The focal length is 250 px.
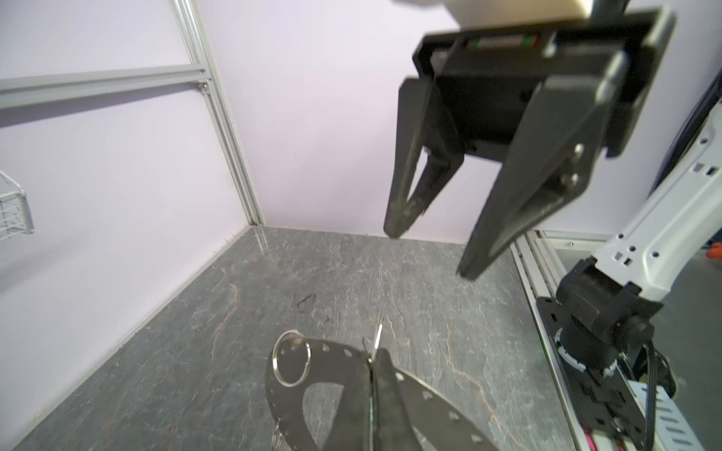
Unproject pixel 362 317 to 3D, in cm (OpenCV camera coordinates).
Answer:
(-0.5, 16.2, 46.5)

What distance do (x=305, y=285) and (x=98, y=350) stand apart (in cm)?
36.5

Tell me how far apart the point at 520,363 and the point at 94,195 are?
0.743m

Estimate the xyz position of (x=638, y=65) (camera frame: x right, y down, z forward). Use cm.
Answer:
(9.7, -5.2, 9.0)

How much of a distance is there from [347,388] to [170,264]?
66.3 cm

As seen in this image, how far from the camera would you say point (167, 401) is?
37.1cm

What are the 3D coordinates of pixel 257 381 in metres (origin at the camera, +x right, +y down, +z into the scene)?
(-0.163, 0.225, 0.383)

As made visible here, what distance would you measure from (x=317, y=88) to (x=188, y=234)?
0.448 m

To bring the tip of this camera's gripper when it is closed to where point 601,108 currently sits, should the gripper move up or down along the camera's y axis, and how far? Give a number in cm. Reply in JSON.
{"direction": "up", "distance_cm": 8.7}

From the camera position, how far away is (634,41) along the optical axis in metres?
0.088

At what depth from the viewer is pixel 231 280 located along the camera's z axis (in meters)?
0.574

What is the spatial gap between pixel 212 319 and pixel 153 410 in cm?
14.7

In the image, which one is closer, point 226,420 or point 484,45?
point 484,45

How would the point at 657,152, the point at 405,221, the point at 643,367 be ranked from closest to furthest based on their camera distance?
the point at 405,221
the point at 643,367
the point at 657,152

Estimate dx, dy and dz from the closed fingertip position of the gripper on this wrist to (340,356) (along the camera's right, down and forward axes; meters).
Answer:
(-0.009, 0.002, 0.013)

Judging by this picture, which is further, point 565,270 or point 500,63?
point 565,270

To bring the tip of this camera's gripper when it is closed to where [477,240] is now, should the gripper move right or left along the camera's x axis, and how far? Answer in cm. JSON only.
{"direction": "right", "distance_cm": 4.8}

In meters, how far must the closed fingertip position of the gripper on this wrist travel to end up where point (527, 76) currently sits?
0.124

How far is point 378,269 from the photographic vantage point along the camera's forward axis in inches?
22.26

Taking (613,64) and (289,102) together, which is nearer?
(613,64)

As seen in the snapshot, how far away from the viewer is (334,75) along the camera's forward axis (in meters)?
0.559

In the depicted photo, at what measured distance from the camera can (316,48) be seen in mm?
541

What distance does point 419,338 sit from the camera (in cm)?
42.0

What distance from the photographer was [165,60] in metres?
0.530

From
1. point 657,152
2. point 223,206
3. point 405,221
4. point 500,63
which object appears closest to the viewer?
point 500,63

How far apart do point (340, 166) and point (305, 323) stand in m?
0.370

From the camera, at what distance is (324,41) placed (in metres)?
0.532
